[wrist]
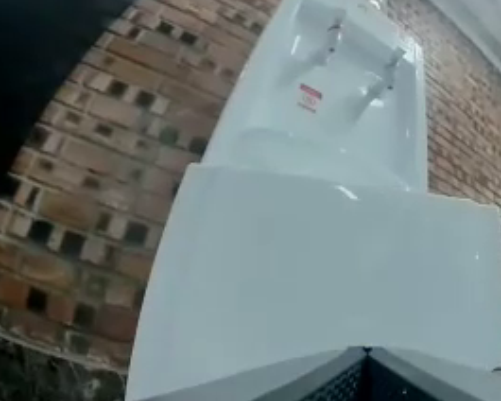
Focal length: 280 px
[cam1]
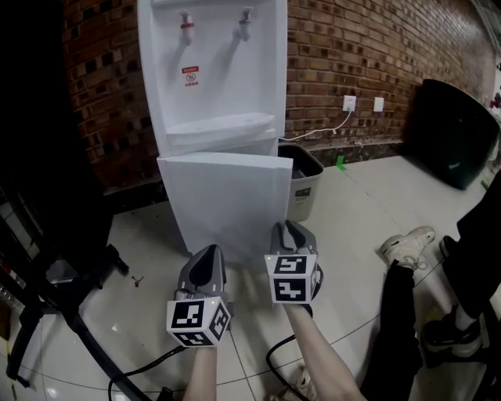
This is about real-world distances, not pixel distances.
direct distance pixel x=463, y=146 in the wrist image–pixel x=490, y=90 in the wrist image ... 88.4 centimeters.
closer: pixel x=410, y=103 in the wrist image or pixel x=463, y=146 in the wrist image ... Pixel x=410, y=103 in the wrist image.
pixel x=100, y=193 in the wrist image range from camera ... 61.1 centimeters.
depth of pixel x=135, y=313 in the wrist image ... 55.7 centimeters.
